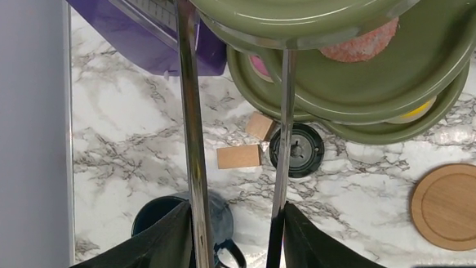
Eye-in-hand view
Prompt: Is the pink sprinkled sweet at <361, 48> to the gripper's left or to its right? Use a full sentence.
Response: The lateral correction needed for the pink sprinkled sweet at <361, 48> is to the right.

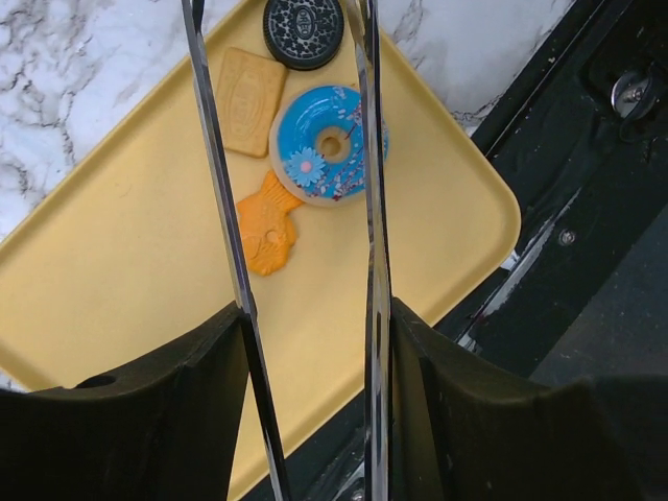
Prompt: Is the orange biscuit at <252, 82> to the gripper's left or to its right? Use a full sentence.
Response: The lateral correction needed for the orange biscuit at <252, 82> is to the left.

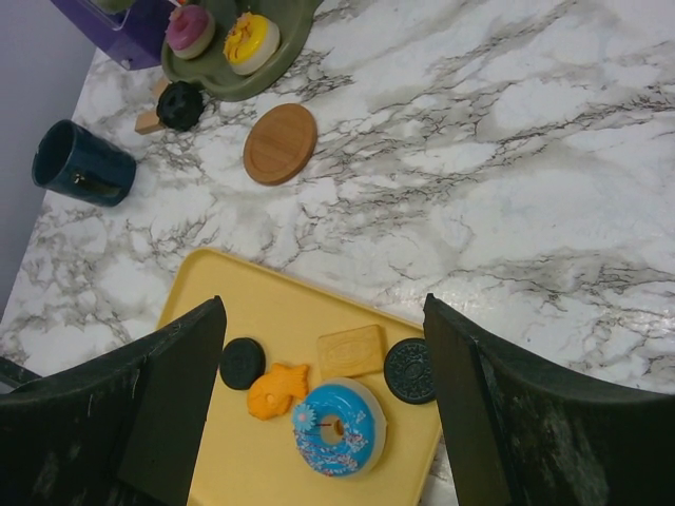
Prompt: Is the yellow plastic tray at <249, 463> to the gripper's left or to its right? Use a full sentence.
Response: The lateral correction needed for the yellow plastic tray at <249, 463> is to the left.

